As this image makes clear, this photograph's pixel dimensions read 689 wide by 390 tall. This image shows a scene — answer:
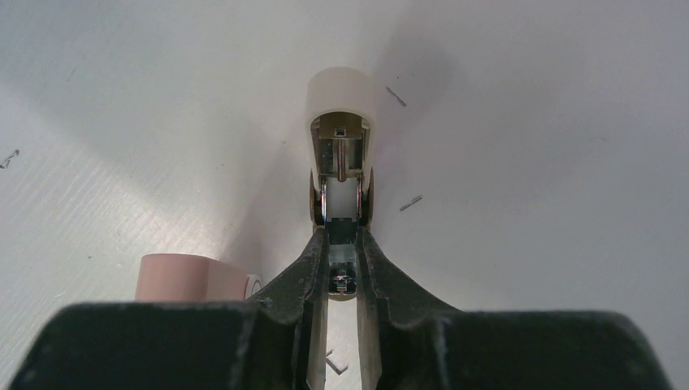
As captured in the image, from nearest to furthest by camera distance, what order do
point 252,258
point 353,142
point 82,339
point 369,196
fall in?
1. point 82,339
2. point 353,142
3. point 369,196
4. point 252,258

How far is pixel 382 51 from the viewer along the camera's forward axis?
16.1 cm

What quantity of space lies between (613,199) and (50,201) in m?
0.279

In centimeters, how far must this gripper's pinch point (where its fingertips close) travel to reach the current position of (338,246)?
0.7

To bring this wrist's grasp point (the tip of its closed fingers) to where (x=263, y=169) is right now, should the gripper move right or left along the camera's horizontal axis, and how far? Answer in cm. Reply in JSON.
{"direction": "left", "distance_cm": 3.9}

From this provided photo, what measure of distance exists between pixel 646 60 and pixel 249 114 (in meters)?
0.188

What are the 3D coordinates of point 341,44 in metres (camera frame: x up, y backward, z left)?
(0.070, -0.160, 0.003)

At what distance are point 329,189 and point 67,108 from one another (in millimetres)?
132

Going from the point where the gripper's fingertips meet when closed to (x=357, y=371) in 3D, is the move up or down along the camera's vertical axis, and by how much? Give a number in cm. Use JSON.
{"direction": "down", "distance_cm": 7.7}

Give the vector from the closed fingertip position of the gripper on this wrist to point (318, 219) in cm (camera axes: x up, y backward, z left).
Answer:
(0.6, -0.5, 1.1)

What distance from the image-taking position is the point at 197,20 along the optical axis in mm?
159

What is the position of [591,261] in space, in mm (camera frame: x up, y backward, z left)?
(-33, -176, -124)

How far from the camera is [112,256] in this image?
0.175 metres

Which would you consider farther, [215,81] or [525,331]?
[215,81]

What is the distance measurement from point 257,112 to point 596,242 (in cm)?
18.0

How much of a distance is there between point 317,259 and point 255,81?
9.9cm

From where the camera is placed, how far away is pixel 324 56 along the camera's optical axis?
161mm

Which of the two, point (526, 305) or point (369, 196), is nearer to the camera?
point (369, 196)

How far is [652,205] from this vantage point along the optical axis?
0.564 ft

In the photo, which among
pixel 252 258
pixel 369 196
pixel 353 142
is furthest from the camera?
pixel 252 258

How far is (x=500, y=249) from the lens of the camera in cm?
17.5

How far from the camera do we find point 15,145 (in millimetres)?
166

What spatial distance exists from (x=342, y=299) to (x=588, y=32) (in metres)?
0.172

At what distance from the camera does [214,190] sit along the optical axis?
0.170 metres

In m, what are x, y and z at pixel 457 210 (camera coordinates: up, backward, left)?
(-0.008, -0.172, -0.054)

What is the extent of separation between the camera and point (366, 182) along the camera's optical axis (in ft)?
0.475
